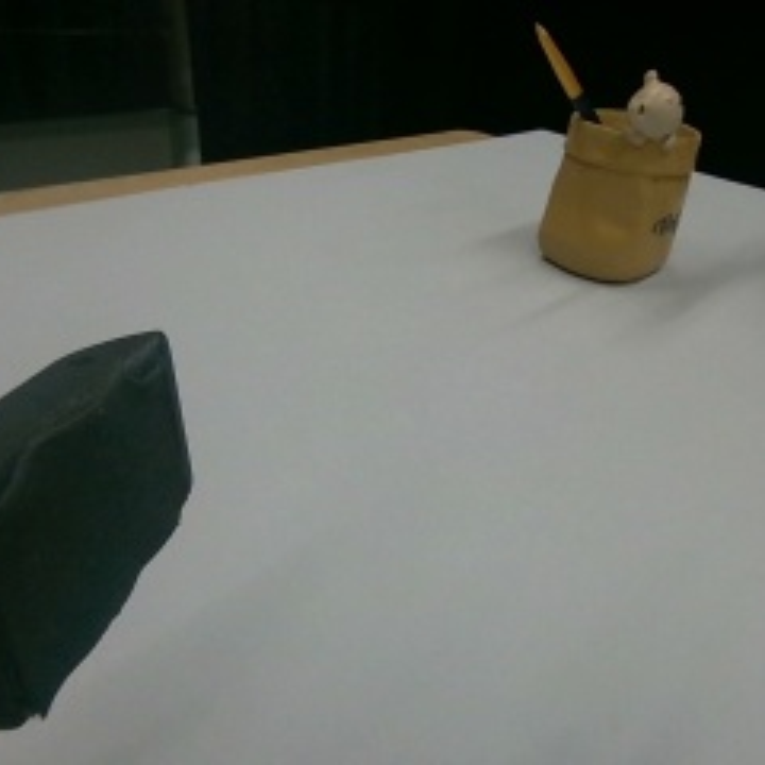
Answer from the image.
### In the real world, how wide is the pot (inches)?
2.8 inches

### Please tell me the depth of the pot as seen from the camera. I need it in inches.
14.2 inches

